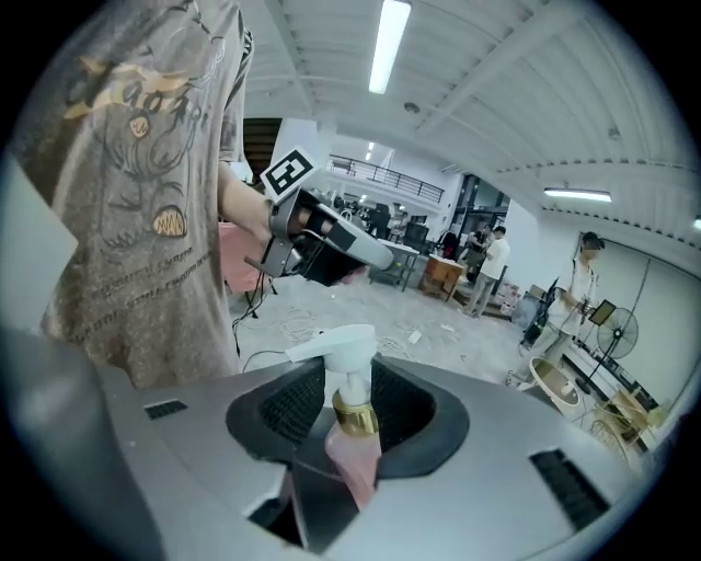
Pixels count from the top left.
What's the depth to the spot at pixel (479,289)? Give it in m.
Relative to the camera, the spot at pixel (479,289) sits at a depth of 2.346 metres.

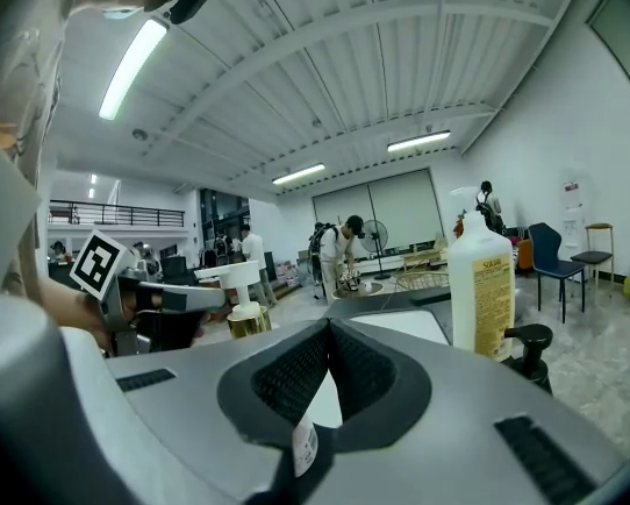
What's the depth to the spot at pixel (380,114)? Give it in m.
Relative to the camera, the spot at pixel (380,114) sits at a depth of 2.214 metres.

